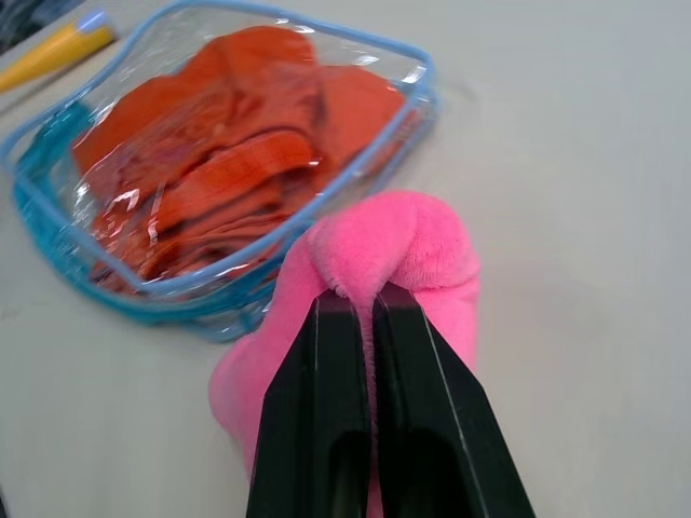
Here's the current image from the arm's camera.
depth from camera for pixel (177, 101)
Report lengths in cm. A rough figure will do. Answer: 25
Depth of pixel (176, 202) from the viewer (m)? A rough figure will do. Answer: 0.20
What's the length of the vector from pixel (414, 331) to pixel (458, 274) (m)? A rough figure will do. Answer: 0.04
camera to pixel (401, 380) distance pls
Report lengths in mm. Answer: 63
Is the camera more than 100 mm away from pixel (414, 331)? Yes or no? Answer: No
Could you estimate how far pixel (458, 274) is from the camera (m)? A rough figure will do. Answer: 0.10
